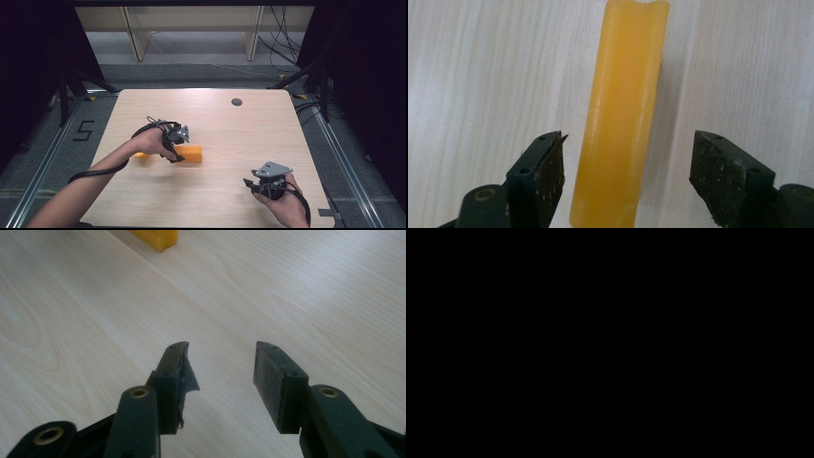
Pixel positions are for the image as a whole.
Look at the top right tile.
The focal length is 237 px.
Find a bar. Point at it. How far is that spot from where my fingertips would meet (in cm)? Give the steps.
Where the fingertips would meet: pixel (628, 146), depth ≈ 11.4 cm
Bar: pixel (617, 109), depth ≈ 10.4 cm
Ahead = object depth − fingertip depth = 10.4 − 11.4 = -1.0 cm
Right of the fingertips ≈ -0.6 cm
Down from the fingertips ≈ -1.7 cm
Straight-line distance = √(ahead² + right² + down²) = √((-1.0)² + (-0.6)² + (-1.7)²) = 2.1 cm
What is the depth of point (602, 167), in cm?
10.5
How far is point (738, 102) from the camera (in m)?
0.160
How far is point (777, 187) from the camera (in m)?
0.154
